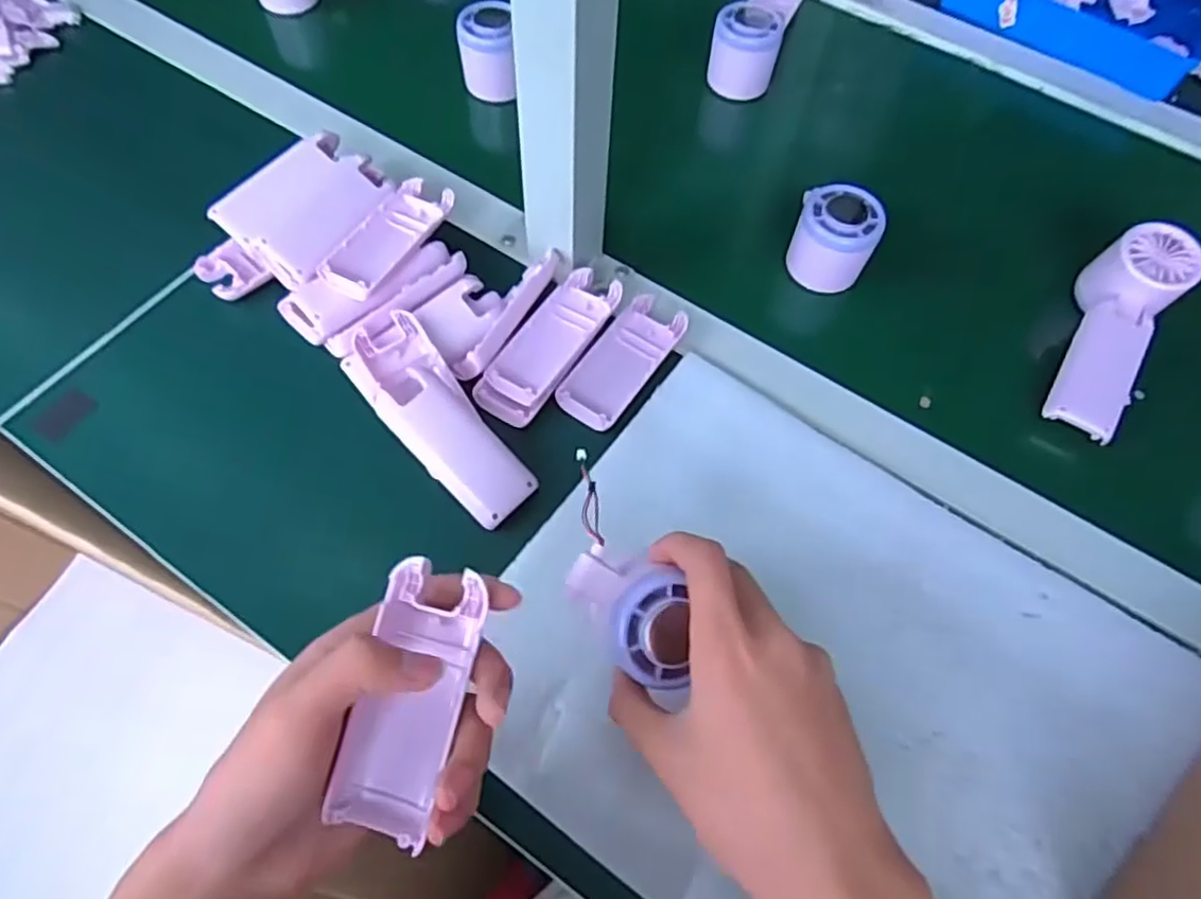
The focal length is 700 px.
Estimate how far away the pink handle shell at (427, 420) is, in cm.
42.3
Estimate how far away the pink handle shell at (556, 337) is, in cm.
45.4
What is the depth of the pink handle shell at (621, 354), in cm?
46.6
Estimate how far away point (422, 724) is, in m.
0.271
